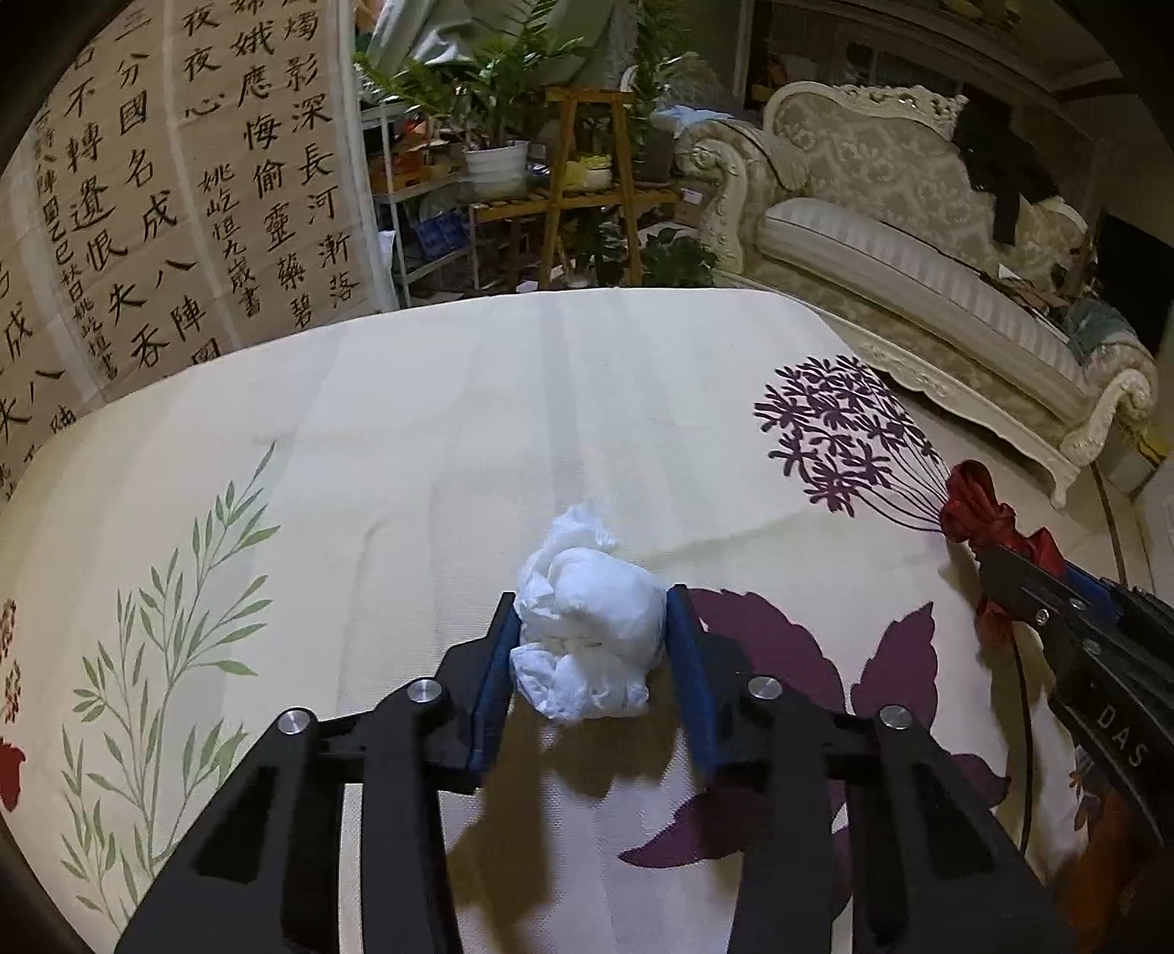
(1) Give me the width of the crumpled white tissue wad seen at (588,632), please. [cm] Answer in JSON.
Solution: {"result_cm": 3.5}
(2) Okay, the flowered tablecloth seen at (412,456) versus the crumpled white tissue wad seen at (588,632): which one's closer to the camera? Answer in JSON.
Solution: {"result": "crumpled white tissue wad"}
